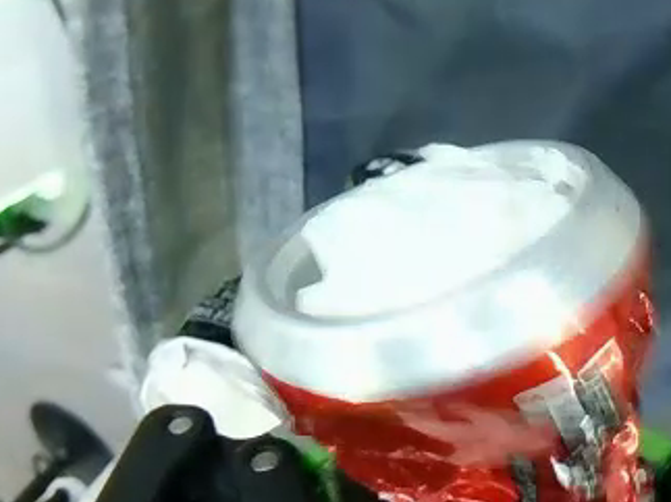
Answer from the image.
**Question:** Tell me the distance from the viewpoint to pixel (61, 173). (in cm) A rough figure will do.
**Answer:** The depth is 53 centimeters.

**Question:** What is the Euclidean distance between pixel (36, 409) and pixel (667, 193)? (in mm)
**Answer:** Just about 2345 millimeters.

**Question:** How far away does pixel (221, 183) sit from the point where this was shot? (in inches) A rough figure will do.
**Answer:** Looks like 11 inches.

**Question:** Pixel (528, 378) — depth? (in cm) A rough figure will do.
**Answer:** Around 11 centimeters.

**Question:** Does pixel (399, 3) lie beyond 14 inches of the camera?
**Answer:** No.

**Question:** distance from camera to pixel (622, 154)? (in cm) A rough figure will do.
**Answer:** Around 23 centimeters.

